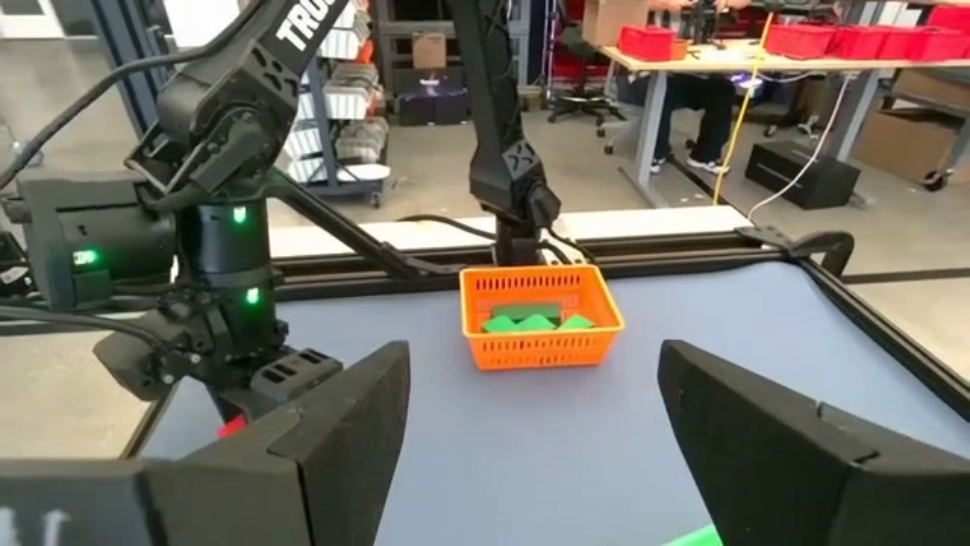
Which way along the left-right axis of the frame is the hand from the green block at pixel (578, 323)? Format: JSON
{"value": "left"}
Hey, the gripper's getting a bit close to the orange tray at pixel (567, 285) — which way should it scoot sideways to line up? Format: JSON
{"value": "right"}
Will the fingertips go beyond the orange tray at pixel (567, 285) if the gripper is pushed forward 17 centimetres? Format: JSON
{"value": false}
